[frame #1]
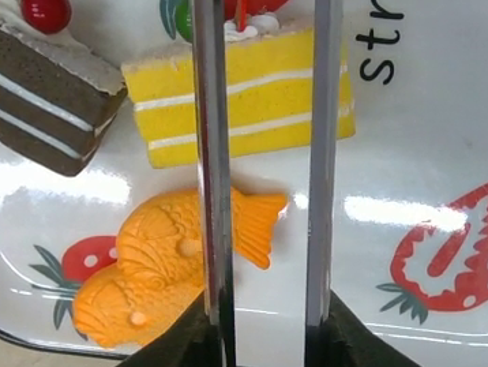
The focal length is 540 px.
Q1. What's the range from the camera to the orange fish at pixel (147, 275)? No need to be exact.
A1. About 19 cm.

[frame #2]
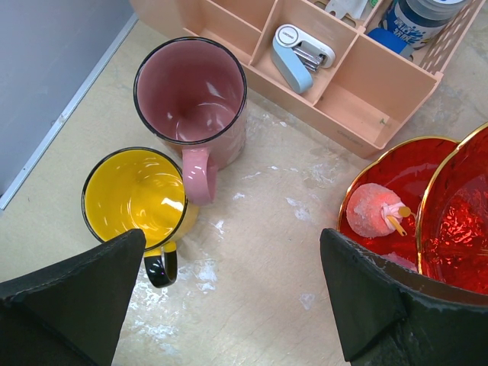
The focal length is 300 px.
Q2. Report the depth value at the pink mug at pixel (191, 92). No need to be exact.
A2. About 30 cm.

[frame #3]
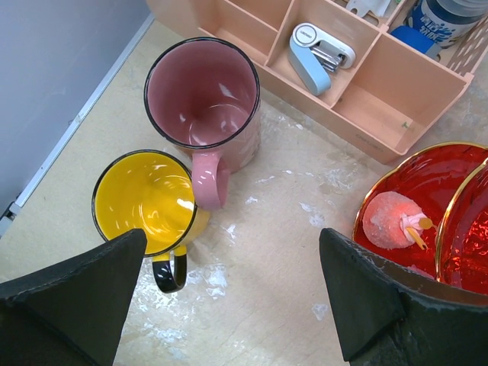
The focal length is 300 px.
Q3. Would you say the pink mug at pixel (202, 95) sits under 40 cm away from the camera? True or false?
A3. True.

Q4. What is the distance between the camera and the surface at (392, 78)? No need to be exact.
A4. About 29 cm.

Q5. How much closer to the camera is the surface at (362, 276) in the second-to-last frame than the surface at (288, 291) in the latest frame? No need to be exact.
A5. 21 cm.

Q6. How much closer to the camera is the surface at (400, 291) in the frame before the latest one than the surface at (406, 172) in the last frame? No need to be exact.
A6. 22 cm.

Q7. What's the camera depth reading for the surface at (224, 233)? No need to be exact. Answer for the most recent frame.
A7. About 32 cm.

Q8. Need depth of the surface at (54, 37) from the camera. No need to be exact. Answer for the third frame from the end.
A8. About 17 cm.

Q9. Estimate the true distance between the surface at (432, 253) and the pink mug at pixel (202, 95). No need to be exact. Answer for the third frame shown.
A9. About 27 cm.

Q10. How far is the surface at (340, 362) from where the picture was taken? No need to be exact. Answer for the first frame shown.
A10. About 9 cm.

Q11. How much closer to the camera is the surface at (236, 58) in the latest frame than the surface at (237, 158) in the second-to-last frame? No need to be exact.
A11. 11 cm.

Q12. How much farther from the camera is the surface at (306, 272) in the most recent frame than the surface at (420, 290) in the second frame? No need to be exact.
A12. 24 cm.

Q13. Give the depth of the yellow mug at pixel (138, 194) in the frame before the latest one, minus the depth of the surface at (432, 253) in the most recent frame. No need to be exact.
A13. 4 cm.

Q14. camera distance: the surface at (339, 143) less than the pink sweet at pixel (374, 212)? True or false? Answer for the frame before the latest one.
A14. False.

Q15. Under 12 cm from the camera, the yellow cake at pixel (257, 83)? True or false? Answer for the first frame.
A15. False.

